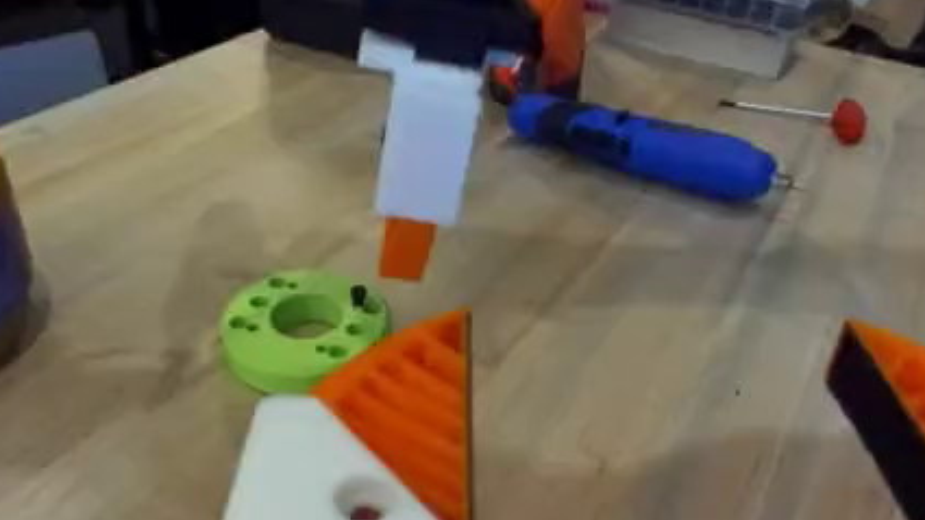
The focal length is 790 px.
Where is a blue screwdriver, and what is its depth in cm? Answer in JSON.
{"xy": [693, 159], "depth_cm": 56.7}
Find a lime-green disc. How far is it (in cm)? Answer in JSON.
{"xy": [305, 320], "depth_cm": 44.3}
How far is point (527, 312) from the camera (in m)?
0.467
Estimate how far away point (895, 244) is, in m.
0.553
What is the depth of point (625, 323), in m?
0.463
